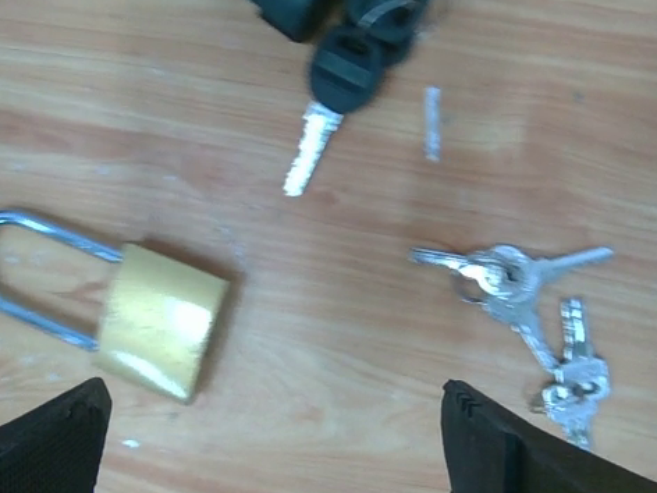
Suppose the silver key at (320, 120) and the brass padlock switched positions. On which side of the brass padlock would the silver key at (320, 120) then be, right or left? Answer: left
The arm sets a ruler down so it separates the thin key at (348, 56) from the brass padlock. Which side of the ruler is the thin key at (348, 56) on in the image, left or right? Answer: right
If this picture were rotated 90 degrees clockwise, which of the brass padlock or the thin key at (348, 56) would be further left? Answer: the brass padlock
